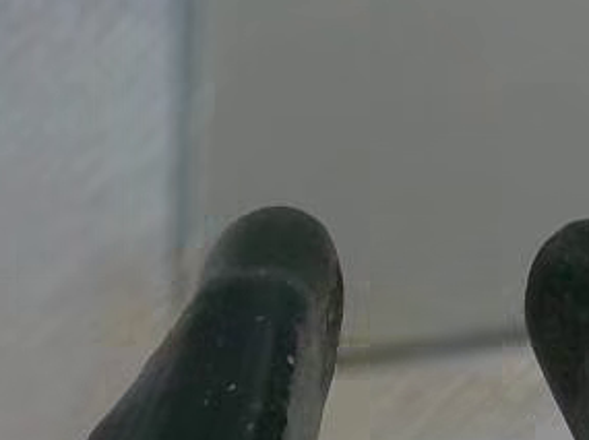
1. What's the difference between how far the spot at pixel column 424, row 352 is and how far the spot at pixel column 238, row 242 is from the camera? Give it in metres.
0.095 meters.
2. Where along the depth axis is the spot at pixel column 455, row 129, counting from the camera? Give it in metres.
0.161 meters.
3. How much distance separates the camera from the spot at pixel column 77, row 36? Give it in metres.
0.139 meters.
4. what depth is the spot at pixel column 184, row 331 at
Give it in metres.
0.074 meters.
